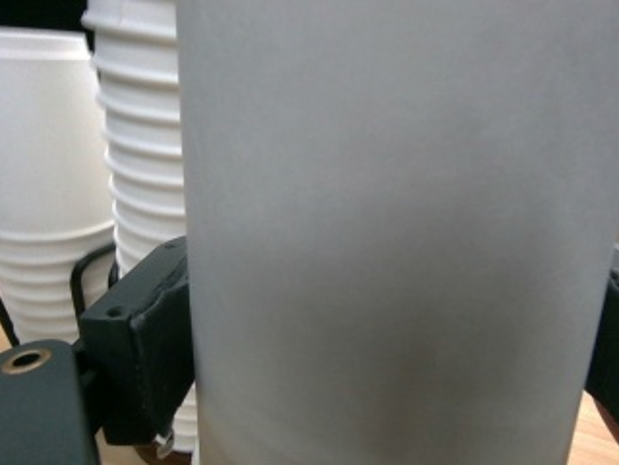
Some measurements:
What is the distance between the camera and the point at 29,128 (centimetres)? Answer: roughly 24cm
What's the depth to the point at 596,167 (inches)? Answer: roughly 2in
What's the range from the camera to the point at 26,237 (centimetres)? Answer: roughly 25cm
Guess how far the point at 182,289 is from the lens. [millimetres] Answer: roughly 77mm
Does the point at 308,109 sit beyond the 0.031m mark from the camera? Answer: yes
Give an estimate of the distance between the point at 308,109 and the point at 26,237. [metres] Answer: roughly 0.26m
